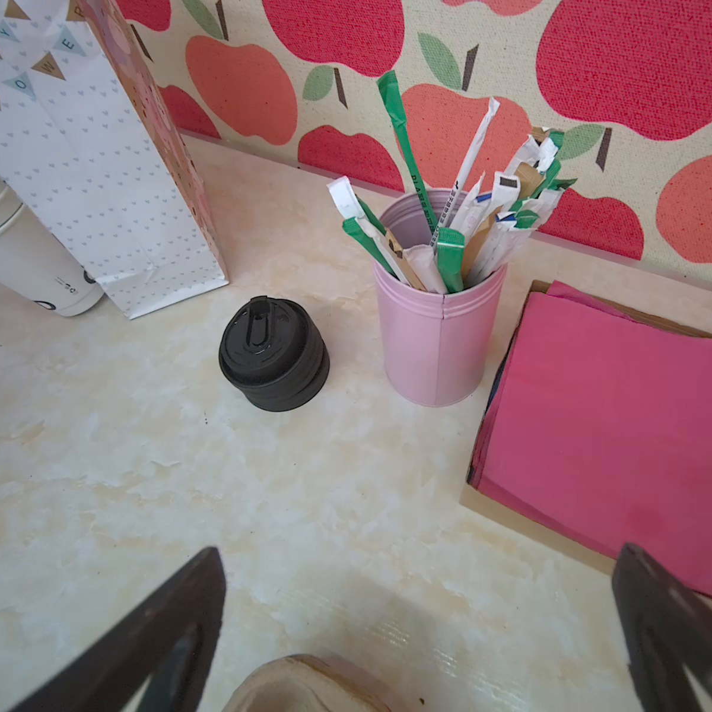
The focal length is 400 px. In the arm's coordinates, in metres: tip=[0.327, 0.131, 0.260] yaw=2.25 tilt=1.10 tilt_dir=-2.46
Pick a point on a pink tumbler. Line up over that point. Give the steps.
Pink tumbler: pixel (433, 327)
Spot straight below the gripper: (412, 631)
Error right in the image ~ 0.013 m
Error up in the image ~ 0.167 m
Image right, in the arm's axes = (cos(yaw), sin(yaw)) = (cos(2.25), sin(2.25)) = (-0.628, 0.778)
Image up, in the arm's axes = (-sin(yaw), cos(yaw)) = (-0.778, -0.628)
Move = error right * image right + error up * image up = 0.013 * (-0.628, 0.778) + 0.167 * (-0.778, -0.628) = (-0.138, -0.095) m
New position = tip + move = (0.327, 0.131) + (-0.138, -0.095) = (0.189, 0.036) m
Length of the move = sqrt((-0.138)**2 + (-0.095)**2) = 0.168 m
Already lined up (within 0.02 m)? 0.168 >= 0.02, so no
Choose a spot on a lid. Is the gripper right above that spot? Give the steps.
Lid: pixel (267, 332)
Spot straight below the gripper: (412, 631)
Error right in the image ~ -0.134 m
Error up in the image ~ 0.206 m
Image right, in the arm's axes = (cos(yaw), sin(yaw)) = (cos(2.25), sin(2.25)) = (-0.628, 0.778)
Image up, in the arm's axes = (-sin(yaw), cos(yaw)) = (-0.778, -0.628)
Move = error right * image right + error up * image up = -0.134 * (-0.628, 0.778) + 0.206 * (-0.778, -0.628) = (-0.076, -0.234) m
New position = tip + move = (0.327, 0.131) + (-0.076, -0.234) = (0.251, -0.103) m
Length of the move = sqrt((-0.076)**2 + (-0.234)**2) = 0.246 m
Lined up (within 0.02 m)? 0.246 >= 0.02, so no
